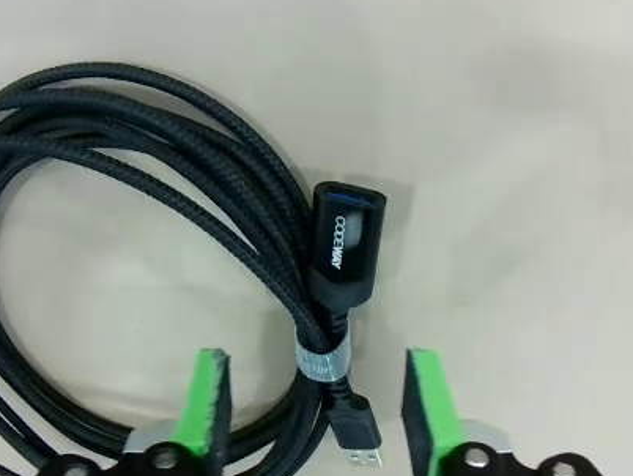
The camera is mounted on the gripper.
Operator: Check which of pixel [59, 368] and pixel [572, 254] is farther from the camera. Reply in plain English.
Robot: It's pixel [59, 368].
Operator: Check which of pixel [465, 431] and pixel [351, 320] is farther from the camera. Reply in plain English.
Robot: It's pixel [351, 320].
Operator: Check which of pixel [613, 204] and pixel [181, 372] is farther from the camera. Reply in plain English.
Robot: It's pixel [181, 372].
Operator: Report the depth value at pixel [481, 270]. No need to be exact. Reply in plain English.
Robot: 6 inches, roughly.
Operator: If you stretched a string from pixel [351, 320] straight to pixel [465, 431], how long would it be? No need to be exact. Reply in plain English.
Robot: It's about 3 inches.
